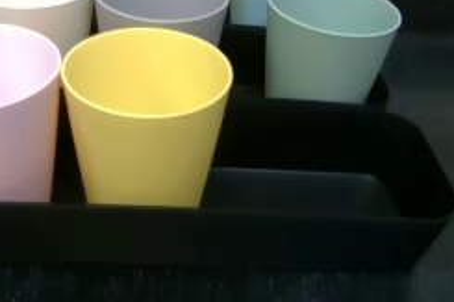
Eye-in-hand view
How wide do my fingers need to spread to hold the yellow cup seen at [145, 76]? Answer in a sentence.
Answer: That'd be about 6.2cm.
